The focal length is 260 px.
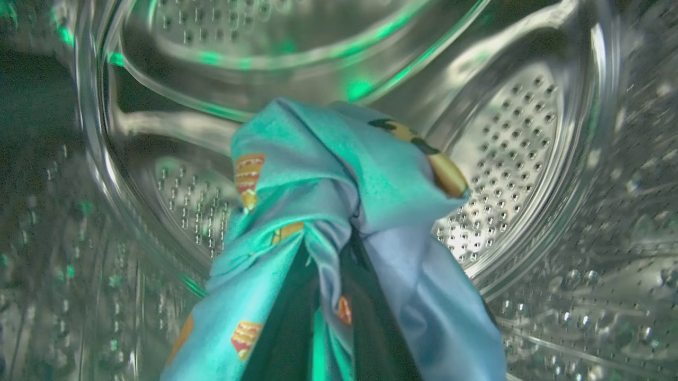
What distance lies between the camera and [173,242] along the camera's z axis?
28.6 cm

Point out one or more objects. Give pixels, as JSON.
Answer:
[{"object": "drum", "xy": [519, 159]}, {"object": "clothes", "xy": [319, 174]}]

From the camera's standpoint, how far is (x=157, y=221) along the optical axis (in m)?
0.277

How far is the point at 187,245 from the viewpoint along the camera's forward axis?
29.0 cm

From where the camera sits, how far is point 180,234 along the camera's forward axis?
11.28 inches
